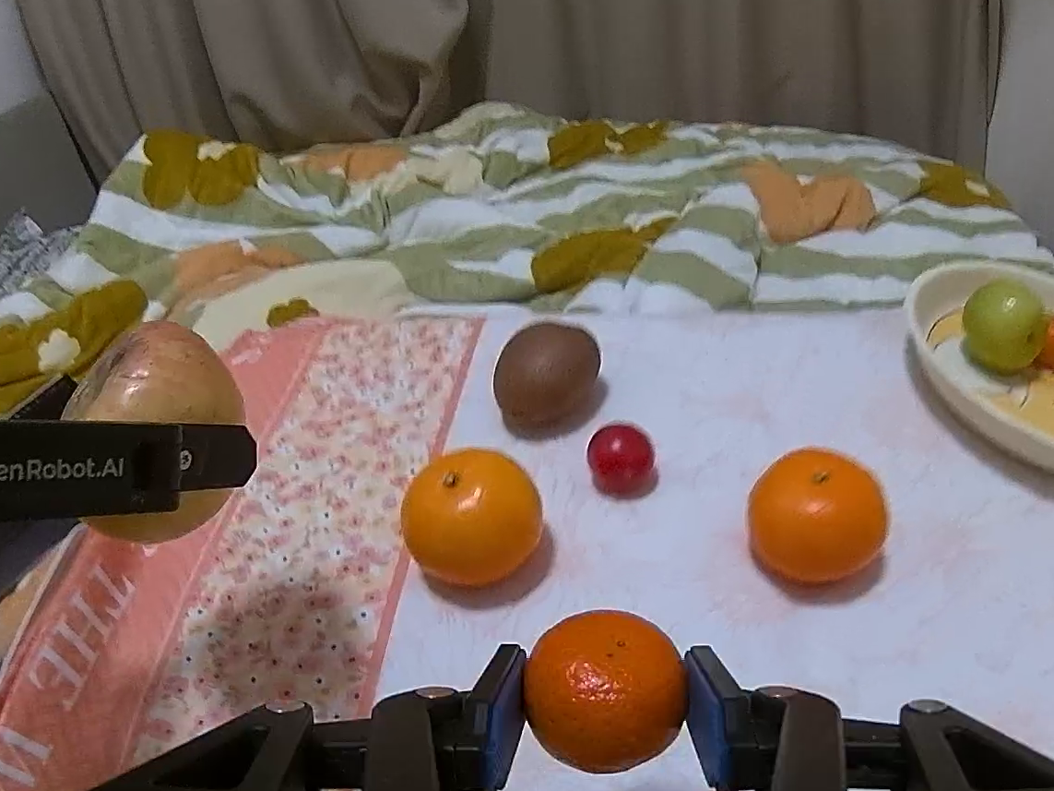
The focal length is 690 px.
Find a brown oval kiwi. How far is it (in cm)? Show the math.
Position in the image: (547, 370)
Opposite edges: (494, 374), (598, 374)
Apparent size = 598 - 494 = 104 px
True size ≈ 5.3 cm
Depth = focal length × true size / apparent size = 690 × 5.3 / 104 = 35.2 cm
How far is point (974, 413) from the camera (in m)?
0.317
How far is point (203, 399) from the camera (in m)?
0.177
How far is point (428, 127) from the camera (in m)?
1.284
